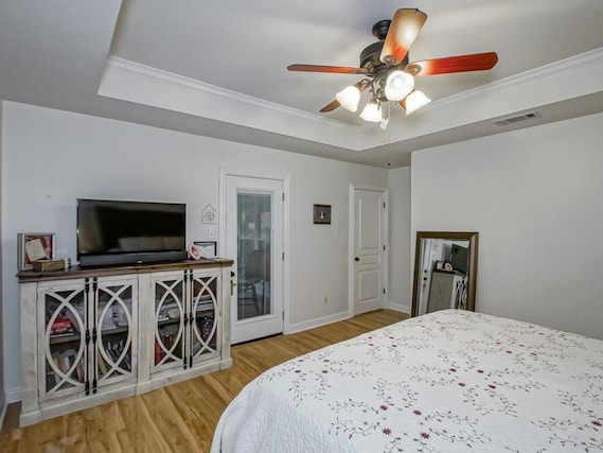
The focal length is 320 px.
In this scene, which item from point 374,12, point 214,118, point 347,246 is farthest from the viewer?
point 347,246

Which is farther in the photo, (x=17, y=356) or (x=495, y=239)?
(x=495, y=239)

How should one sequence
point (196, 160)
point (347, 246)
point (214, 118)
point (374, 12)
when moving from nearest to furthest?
point (374, 12) → point (214, 118) → point (196, 160) → point (347, 246)

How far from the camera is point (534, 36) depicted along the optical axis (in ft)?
6.59

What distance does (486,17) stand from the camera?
183cm

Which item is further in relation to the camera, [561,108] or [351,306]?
[351,306]

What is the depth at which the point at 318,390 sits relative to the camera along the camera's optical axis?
50.4 inches

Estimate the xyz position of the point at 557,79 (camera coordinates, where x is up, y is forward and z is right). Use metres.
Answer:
(1.12, 2.37, 1.95)

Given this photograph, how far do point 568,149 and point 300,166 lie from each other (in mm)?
2766

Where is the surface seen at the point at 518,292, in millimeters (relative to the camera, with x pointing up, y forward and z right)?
(-654, 3122, 2164)

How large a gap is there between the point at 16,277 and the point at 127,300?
0.73m

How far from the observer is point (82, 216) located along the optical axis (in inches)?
103

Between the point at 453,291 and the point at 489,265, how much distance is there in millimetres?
470

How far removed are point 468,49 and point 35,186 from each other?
3.41m

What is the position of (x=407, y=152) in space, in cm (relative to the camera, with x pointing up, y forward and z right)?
(96, 412, 138)

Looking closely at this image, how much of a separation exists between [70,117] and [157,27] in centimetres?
136

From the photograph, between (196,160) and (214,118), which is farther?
(196,160)

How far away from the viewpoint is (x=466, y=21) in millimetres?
1871

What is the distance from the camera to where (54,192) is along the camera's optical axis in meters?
2.72

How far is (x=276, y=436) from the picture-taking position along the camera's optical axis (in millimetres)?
1203

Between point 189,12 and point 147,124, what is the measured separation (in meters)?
1.49

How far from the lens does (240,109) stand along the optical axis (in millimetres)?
3005

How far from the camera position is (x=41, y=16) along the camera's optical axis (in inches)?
60.1
